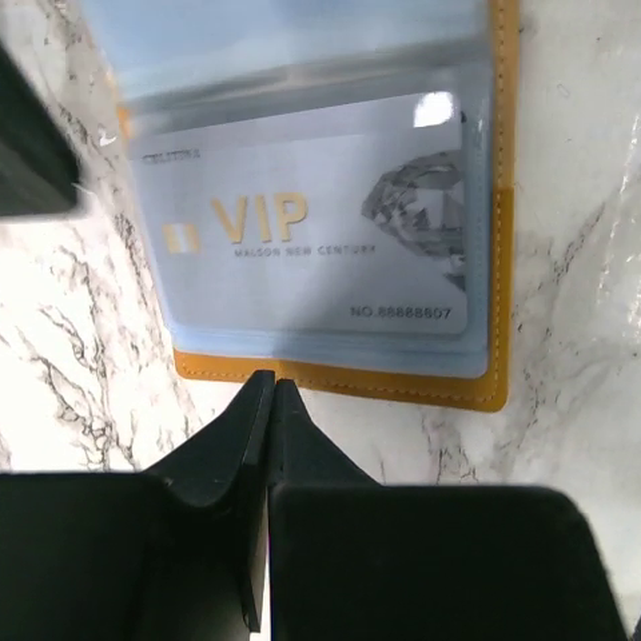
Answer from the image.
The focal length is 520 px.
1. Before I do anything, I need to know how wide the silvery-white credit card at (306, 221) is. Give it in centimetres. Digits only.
5.4
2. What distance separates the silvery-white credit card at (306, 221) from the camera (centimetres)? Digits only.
12.6
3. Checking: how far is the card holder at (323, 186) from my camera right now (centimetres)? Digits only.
12.0
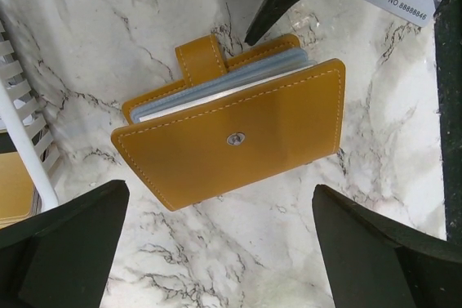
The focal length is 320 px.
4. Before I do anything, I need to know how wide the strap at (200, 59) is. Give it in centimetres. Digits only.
2.1
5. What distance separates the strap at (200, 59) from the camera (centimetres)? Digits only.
15.9
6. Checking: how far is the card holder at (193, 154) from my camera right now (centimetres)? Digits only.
14.9
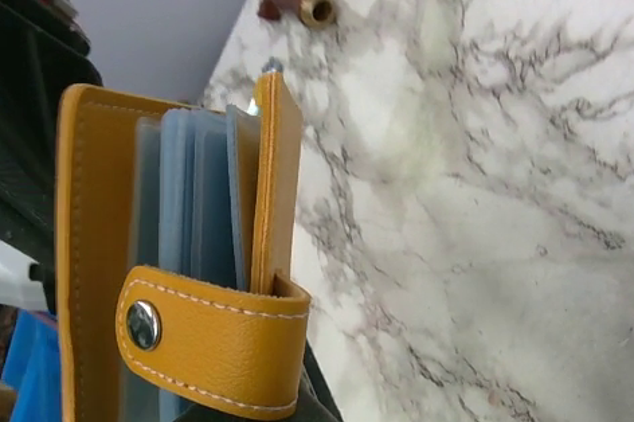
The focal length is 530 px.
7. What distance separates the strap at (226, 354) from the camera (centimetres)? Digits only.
9.0
